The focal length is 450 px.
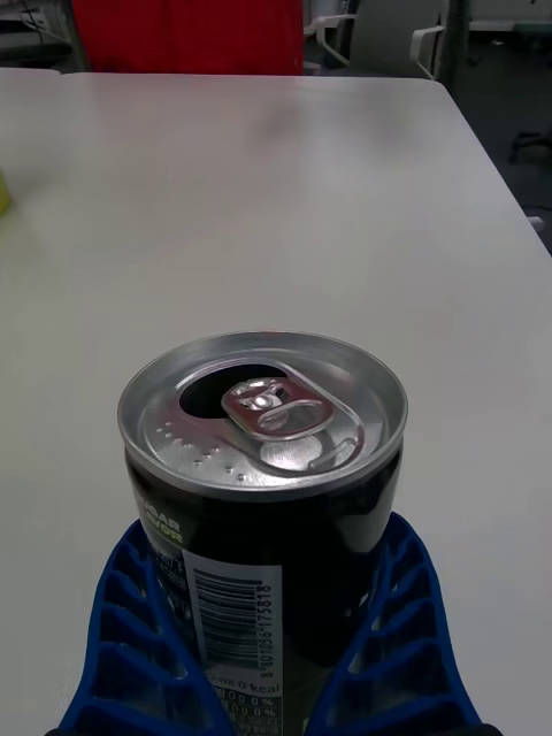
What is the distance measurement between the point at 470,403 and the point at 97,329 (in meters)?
0.21

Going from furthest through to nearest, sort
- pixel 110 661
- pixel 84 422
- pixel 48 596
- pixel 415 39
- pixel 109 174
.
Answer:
pixel 415 39 > pixel 109 174 > pixel 84 422 > pixel 48 596 > pixel 110 661

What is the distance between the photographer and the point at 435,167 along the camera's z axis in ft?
1.42

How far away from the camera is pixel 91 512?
7.01 inches

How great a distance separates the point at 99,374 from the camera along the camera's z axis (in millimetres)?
234

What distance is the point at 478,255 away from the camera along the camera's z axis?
31.6 cm

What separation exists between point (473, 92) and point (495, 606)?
4572mm

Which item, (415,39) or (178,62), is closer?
(178,62)

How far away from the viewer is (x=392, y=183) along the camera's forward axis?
0.41 metres

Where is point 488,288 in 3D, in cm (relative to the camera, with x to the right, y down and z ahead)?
(13.7, -5.3, 28.8)

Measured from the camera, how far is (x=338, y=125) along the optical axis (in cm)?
52.5

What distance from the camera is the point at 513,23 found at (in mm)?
4284

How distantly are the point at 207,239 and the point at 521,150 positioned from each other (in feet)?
10.35

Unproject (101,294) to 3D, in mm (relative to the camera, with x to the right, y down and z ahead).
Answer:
(-109, -48, 285)

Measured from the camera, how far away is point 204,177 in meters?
0.42

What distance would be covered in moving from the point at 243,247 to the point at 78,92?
0.51 meters

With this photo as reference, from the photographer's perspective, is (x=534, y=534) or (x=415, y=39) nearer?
(x=534, y=534)

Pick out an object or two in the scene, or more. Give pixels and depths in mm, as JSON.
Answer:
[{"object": "red panel", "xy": [183, 35], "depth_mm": 698}]
